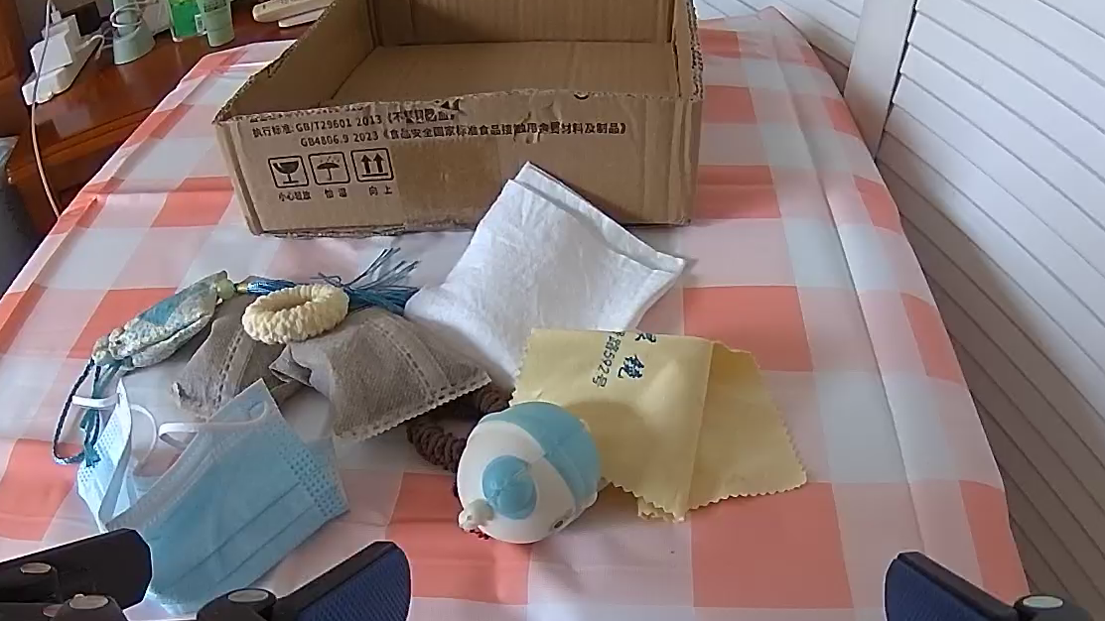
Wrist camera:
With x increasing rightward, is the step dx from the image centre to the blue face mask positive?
no

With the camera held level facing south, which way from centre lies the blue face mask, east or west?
east

